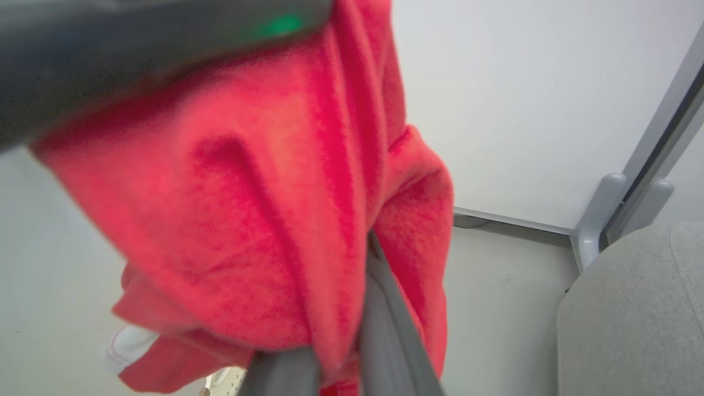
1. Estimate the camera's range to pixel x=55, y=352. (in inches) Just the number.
22.9
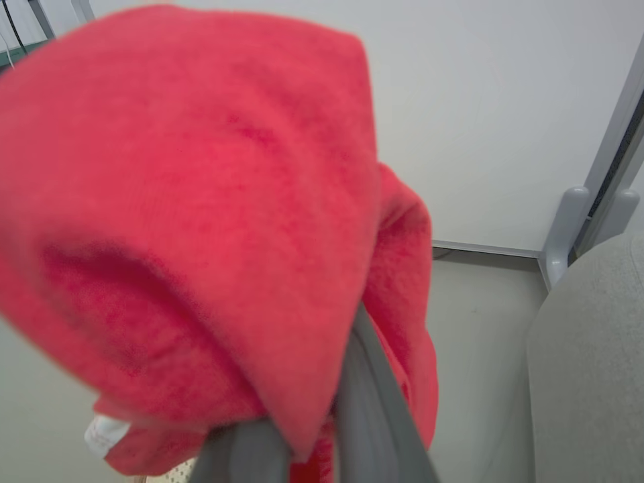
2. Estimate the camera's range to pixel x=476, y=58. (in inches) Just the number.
20.2
